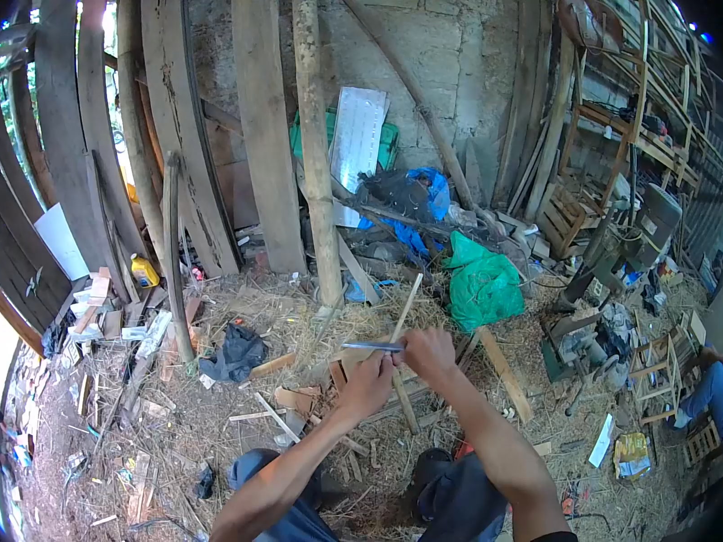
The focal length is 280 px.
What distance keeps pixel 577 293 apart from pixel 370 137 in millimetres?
1089

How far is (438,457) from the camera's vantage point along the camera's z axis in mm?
686

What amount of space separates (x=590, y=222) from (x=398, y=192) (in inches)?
41.08

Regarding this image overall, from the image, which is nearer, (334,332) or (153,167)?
(334,332)

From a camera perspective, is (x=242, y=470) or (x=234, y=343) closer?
(x=242, y=470)

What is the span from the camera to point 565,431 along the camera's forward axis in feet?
2.233

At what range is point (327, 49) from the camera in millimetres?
978

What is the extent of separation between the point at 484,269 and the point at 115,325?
5.214 feet

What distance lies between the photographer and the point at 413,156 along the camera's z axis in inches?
55.64

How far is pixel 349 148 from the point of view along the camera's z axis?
3.941ft

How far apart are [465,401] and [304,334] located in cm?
71.7

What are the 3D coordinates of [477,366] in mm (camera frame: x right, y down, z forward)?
(401, 324, 855)

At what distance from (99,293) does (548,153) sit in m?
2.443

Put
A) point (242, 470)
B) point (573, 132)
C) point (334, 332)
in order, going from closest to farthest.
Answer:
point (242, 470) → point (334, 332) → point (573, 132)

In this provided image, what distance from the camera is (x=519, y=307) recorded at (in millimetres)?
929

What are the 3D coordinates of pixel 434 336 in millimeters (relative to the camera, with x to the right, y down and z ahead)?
(112, 100, 407)

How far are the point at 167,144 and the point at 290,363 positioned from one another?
93.9cm

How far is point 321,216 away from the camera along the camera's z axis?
2.900ft

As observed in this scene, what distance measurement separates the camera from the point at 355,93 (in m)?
1.106

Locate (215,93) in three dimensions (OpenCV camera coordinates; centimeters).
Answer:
(-69.3, -87.1, 100.7)

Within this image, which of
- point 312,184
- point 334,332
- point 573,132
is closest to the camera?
point 312,184

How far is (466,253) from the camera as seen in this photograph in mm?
987

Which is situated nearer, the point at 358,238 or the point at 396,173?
the point at 396,173
